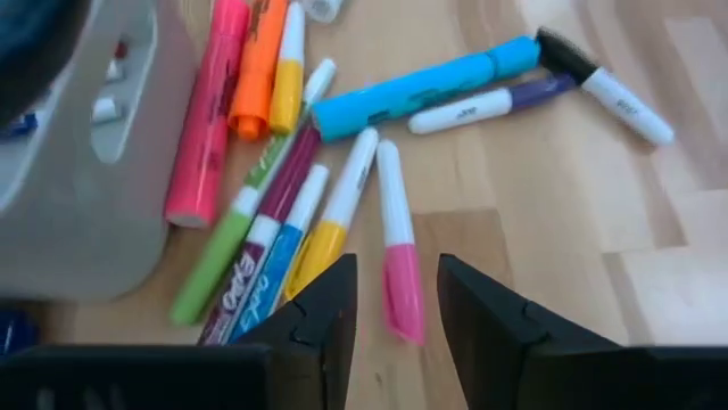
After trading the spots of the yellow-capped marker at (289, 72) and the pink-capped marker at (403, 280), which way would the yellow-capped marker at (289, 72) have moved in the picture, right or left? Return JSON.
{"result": "right"}
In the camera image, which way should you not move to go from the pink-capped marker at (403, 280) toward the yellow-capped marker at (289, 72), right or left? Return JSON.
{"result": "right"}
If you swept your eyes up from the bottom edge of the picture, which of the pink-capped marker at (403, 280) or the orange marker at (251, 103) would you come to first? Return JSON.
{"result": "the pink-capped marker"}
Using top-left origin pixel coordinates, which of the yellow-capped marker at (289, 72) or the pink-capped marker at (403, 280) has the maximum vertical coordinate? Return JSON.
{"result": "the pink-capped marker"}
